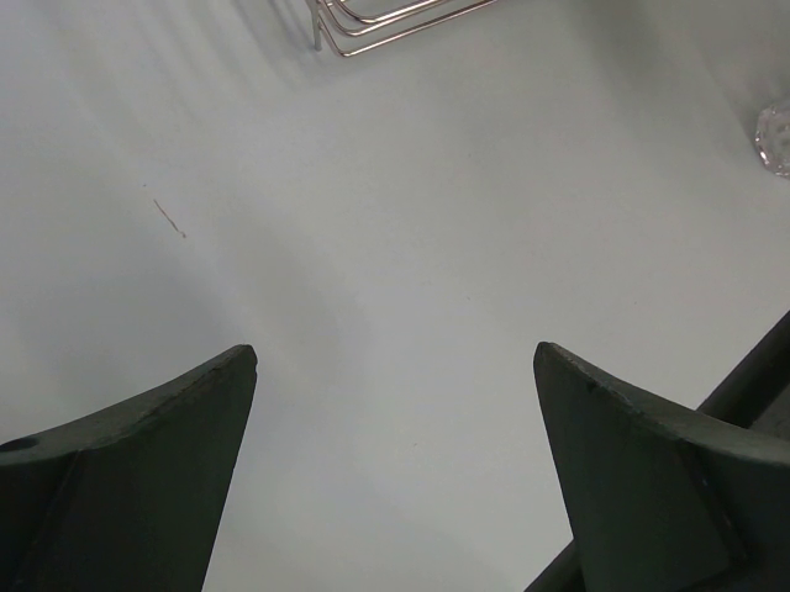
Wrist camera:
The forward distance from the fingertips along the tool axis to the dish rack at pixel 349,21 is 9.0 inches.
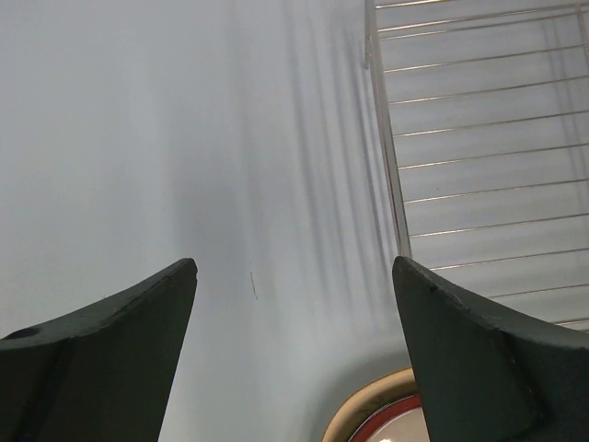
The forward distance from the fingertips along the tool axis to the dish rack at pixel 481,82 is 9.4 inches.
